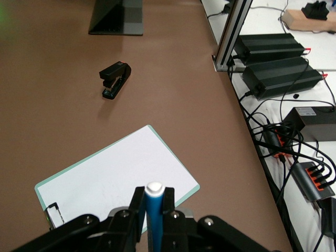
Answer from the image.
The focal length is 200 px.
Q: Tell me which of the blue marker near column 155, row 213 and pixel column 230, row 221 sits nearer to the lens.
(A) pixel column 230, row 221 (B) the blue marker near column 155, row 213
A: (B)
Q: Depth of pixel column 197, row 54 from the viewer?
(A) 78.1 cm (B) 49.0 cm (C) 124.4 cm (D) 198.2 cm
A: (A)
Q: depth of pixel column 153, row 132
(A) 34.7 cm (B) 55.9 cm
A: (B)
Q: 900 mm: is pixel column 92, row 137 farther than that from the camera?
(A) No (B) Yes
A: (A)
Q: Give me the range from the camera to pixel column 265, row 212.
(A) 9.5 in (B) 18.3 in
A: (B)
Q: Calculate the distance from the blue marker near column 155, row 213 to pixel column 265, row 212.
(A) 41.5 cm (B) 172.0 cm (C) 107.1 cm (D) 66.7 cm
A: (A)
